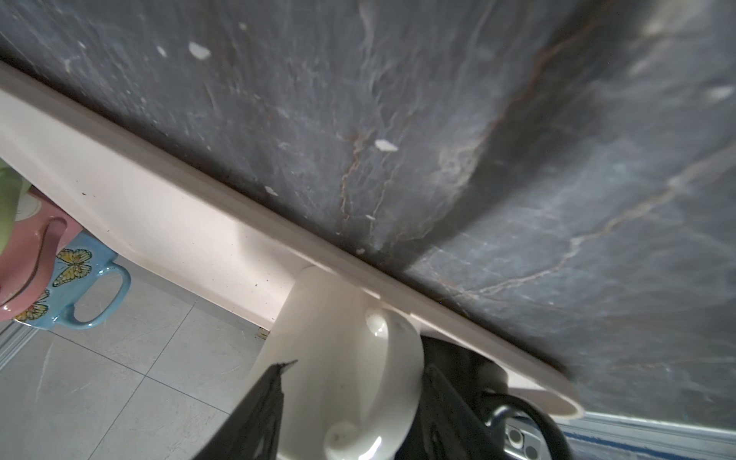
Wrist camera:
<question>Compared with panning right, does panning the camera left carry more or less chance of the handle near column 67, row 320 blocking the middle of the view?</question>
<answer>more</answer>
<question>Before grasping, the arm should get the handle near column 67, row 320 into the image centre. Should the camera yaw right or left?</question>
<answer>left</answer>
